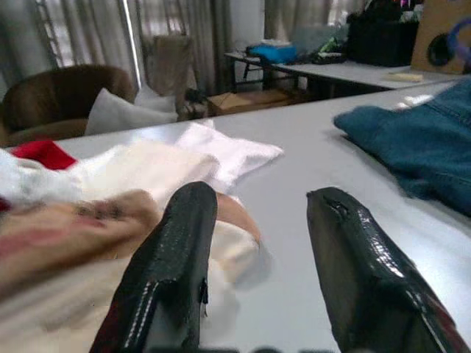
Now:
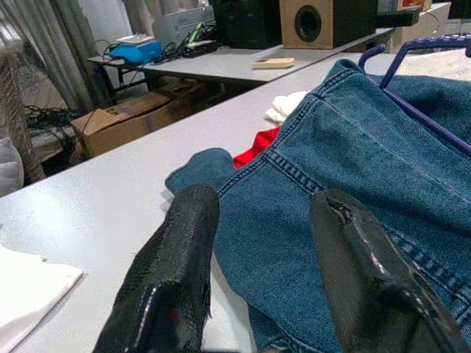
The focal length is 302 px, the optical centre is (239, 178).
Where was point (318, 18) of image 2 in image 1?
[452, 48]
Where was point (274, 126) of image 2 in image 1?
hidden
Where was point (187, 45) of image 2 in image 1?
[318, 53]
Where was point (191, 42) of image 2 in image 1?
[322, 52]
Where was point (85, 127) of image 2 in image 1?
[222, 103]
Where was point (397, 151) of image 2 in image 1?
out of view
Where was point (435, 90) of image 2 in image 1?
out of view
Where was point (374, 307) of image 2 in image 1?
on the gripper
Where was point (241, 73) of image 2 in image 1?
[371, 81]
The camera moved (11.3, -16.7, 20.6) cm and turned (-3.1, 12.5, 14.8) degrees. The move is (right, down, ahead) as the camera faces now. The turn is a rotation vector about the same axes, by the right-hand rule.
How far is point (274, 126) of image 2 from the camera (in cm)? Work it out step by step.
Match in image 1: hidden, so can't triangulate
Depth by eye ≈ 53.1 cm
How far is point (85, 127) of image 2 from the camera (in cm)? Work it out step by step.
Match in image 1: (222, 103)
Lens distortion: small
Corrected for the turn = (222, 103) rotated by (3.1, -12.5, -14.8) degrees = (132, 98)
Parallax in x = 132 − 85 = 47 px
Pixels from centre = 132 − 239 = -107 px
Depth = (focal length × move right − pixels from centre × move ahead) / parallax = (302 × 11.3 − (-107) × 20.6) / 47 = (3412.6 − (-2204.2)) / 47 = 5616.8 / 47 = 119.5 cm
